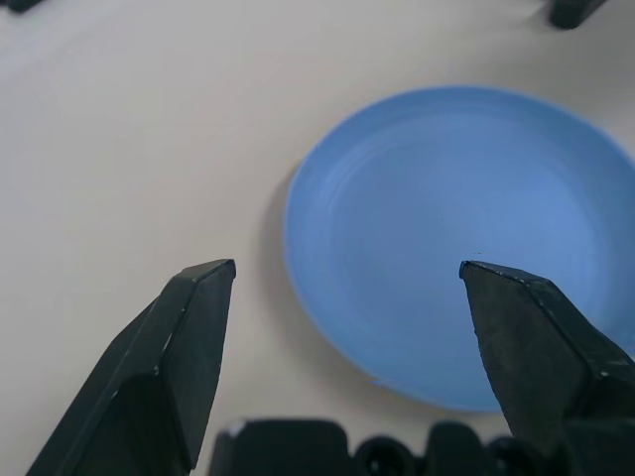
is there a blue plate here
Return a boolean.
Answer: true
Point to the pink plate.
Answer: I can't tell, because I don't see any pink plate.
